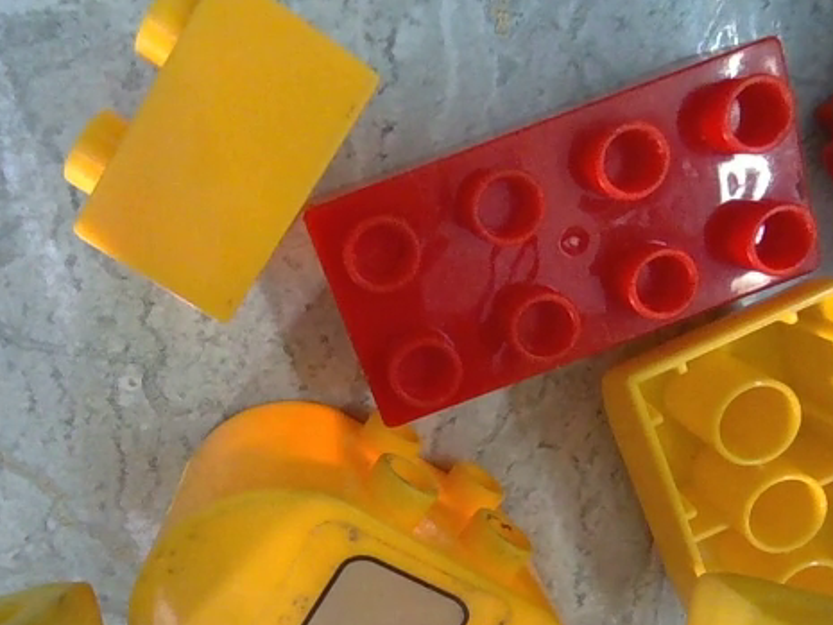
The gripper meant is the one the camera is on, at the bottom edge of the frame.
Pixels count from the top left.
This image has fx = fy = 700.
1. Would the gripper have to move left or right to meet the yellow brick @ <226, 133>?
Left.
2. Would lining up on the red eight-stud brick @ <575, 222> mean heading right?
Yes.
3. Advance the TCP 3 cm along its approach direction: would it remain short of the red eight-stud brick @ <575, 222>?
No.
